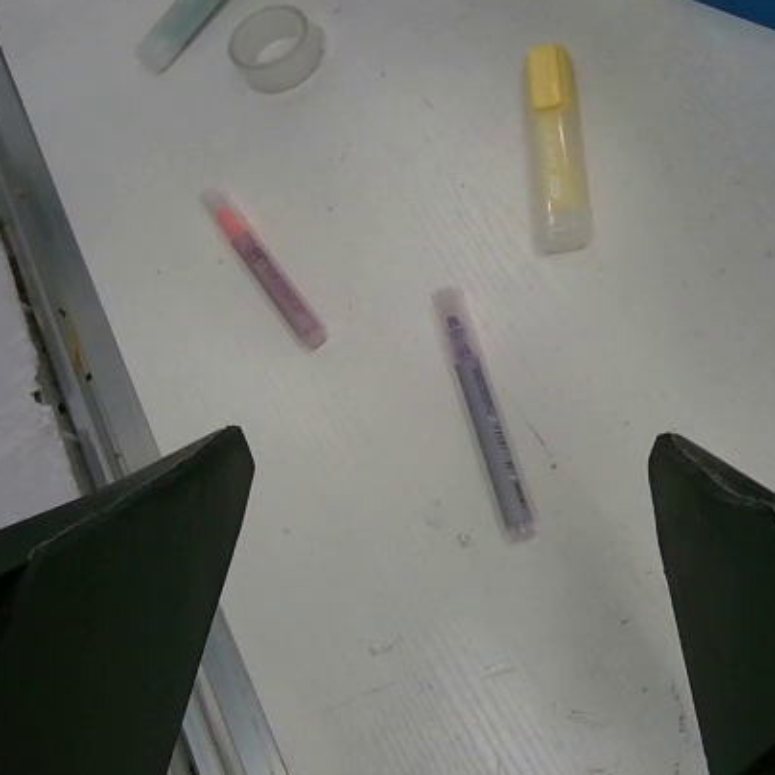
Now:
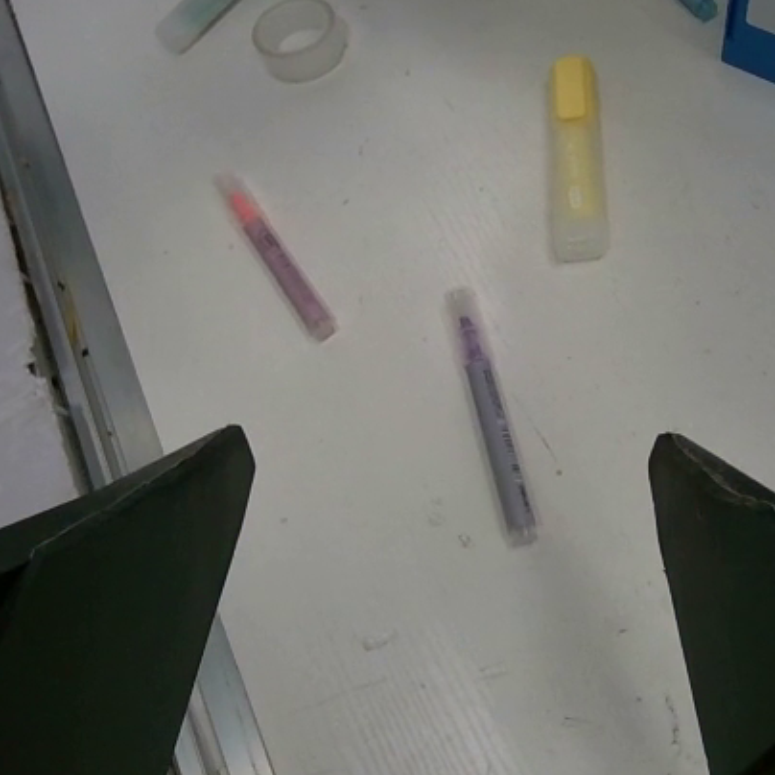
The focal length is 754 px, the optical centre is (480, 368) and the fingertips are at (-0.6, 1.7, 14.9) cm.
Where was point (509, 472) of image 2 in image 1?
[503, 470]
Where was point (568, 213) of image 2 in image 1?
[550, 204]
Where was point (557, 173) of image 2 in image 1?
[537, 164]
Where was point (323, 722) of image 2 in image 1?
[335, 727]
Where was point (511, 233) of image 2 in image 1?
[494, 227]
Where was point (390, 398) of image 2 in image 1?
[383, 402]
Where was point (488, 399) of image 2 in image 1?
[479, 397]
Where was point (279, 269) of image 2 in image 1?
[267, 281]
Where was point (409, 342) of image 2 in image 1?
[399, 345]
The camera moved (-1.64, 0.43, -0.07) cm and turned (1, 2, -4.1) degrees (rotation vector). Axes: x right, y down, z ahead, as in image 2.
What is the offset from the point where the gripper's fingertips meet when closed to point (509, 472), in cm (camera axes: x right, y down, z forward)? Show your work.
Match in image 1: (503, 470)
Lens distortion: small
With the camera's turn undone = (503, 470) rotated by (-1, -2, 4.1) degrees = (469, 484)
Disparity in x = 469 - 509 = -40 px
Pixels from centre = 469 - 480 = -11 px
Depth = (focal length · move right - pixels from centre · move ahead) / disparity = (754 · (-1.64) - (-11) · (-0.07)) / (-40) = (-1236.56 - 0.77) / (-40) = -1237.33 / (-40) = 30.9 cm
Right of the camera = (x - centre x) · depth / focal length = (509 - 480) · 30.9 / 754 = 1.2 cm
Down from the camera = (y - centre y) · depth / focal length = (472 - 368) · 30.9 / 754 = 4.3 cm
Offset = (right, down, depth) - fingertips = (1.2, 4.3, 30.9) - (-0.6, 1.7, 14.9) = (1.8, 2.6, 16.0) cm
Would closing now pinch that exact spot? no
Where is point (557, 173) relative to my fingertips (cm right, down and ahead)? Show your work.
Match in image 1: (537, 164)
Lens distortion: small
With the camera's turn undone = (537, 164) rotated by (-1, -2, 4.1) degrees = (524, 182)
Disparity in x = 524 - 557 = -33 px
Pixels from centre = 524 - 480 = 44 px
Depth = (focal length · move right - pixels from centre · move ahead) / disparity = (754 · (-1.64) - 44 · (-0.07)) / (-33) = (-1236.56 - (-3.08)) / (-33) = -1233.48 / (-33) = 37.4 cm
Right of the camera = (x - centre x) · depth / focal length = (557 - 480) · 37.4 / 754 = 3.8 cm
Down from the camera = (y - centre y) · depth / focal length = (173 - 368) · 37.4 / 754 = -9.7 cm
Offset = (right, down, depth) - fingertips = (3.8, -9.7, 37.4) - (-0.6, 1.7, 14.9) = (4.4, -11.4, 22.5) cm
Would closing now pinch that exact spot? no
